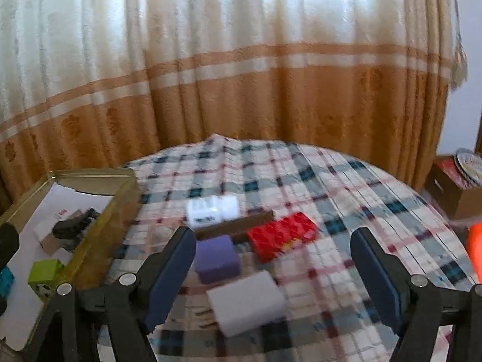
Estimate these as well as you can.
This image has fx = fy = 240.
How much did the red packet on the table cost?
I can't tell the red packet's price from the photo.

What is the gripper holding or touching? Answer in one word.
Nothing

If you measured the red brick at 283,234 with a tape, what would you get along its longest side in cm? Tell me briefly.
Somewhere around 6.4 cm.

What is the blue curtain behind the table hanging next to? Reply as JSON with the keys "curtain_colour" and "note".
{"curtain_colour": "cream and orange-brown", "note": "The curtain behind the table isn't blue; it hangs next to a pale wall on the right."}

